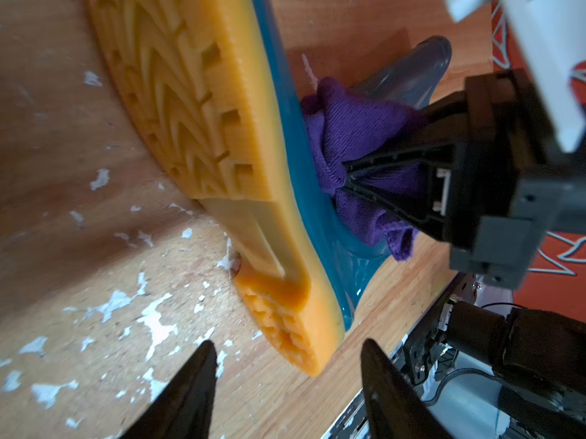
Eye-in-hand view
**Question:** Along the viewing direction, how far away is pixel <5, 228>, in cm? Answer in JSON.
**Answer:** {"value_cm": 10}

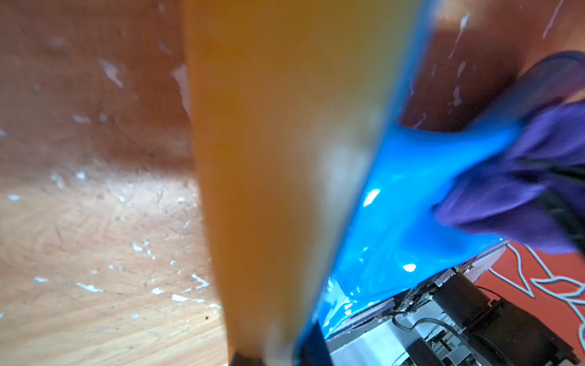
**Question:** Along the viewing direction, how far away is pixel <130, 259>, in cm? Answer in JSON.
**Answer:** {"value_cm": 11}

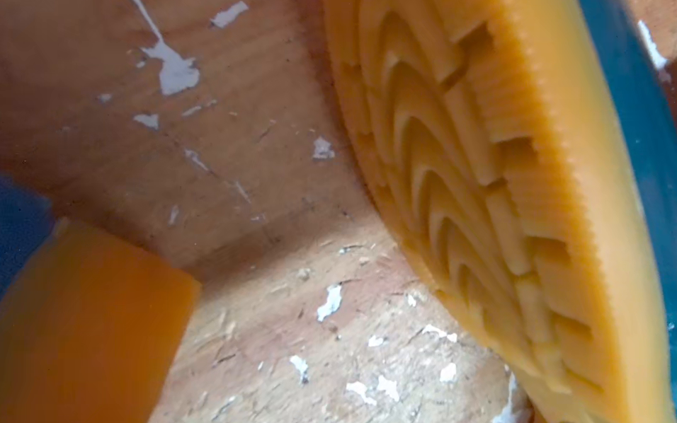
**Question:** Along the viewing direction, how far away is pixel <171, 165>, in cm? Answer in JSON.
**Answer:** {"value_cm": 14}

